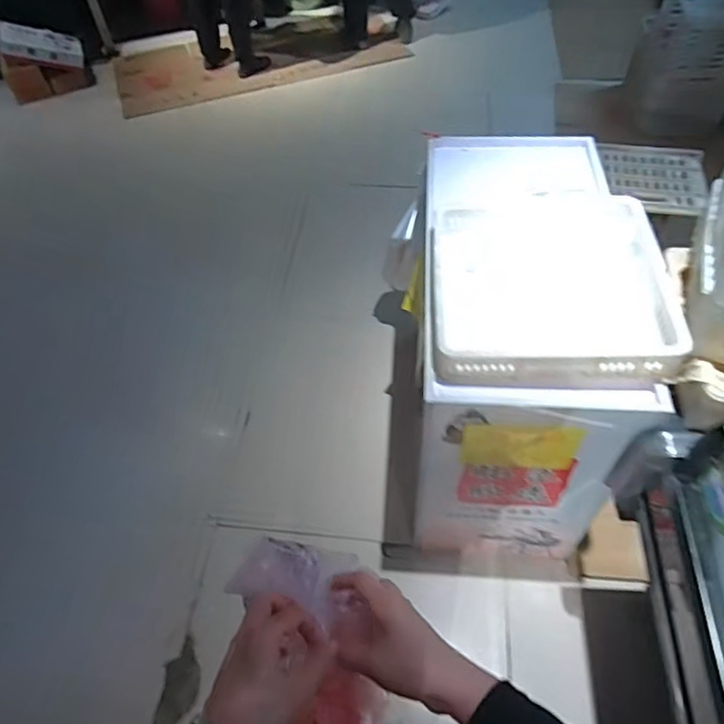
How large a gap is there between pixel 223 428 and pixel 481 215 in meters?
1.030

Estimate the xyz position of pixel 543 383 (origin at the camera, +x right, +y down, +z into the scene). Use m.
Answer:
(0.310, 0.036, 0.966)

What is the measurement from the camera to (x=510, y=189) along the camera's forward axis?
1.293 metres

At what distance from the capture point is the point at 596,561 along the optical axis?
1433mm

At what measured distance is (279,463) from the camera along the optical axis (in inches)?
66.36

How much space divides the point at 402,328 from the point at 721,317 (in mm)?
971

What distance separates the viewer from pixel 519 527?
1.345m

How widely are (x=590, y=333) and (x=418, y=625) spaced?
0.716m

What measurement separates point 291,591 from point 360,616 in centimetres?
7.2

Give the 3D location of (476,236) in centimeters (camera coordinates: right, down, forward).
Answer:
(23.4, -25.7, 115.6)

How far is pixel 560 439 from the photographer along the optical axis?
3.288 feet

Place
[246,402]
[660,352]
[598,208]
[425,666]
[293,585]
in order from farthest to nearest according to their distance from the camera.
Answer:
[246,402], [598,208], [660,352], [293,585], [425,666]

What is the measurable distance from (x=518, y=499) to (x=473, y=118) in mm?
2099

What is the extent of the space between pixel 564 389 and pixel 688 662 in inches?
16.90

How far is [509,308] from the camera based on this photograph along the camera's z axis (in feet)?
3.525

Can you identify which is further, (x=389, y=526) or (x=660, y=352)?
(x=389, y=526)

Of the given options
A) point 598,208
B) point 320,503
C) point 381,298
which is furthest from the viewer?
point 381,298

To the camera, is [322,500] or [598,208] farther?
[322,500]

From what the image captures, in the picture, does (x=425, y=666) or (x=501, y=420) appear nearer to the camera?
(x=425, y=666)

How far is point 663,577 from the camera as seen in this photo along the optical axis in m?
0.891

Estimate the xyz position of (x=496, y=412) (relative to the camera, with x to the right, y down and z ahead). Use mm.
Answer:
(232, 87, 977)

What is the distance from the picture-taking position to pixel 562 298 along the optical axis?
107.6 centimetres

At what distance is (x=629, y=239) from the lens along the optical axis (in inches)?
42.92
